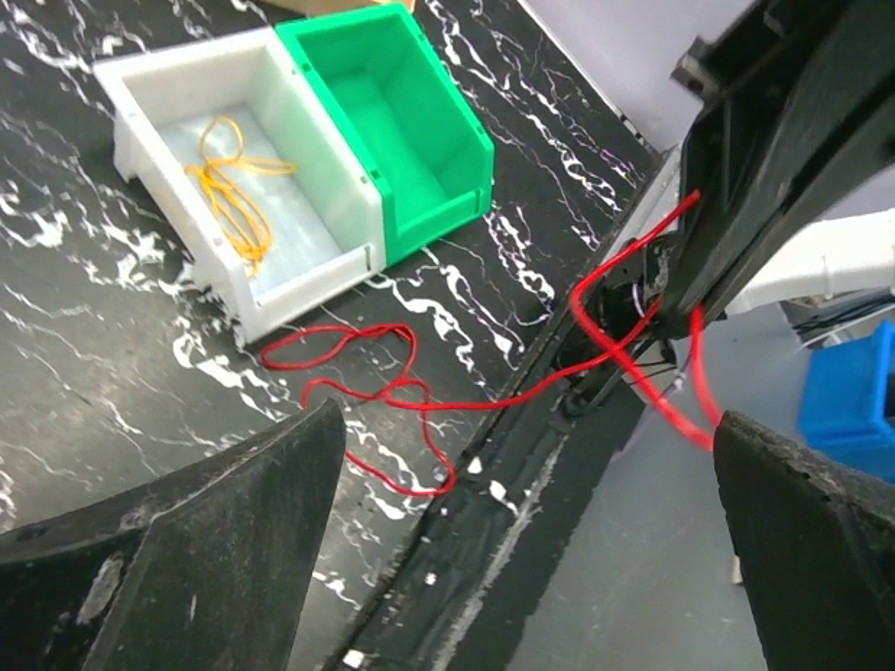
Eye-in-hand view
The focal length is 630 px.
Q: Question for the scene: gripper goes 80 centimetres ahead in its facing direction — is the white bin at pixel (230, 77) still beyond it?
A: No
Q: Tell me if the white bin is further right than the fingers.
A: No
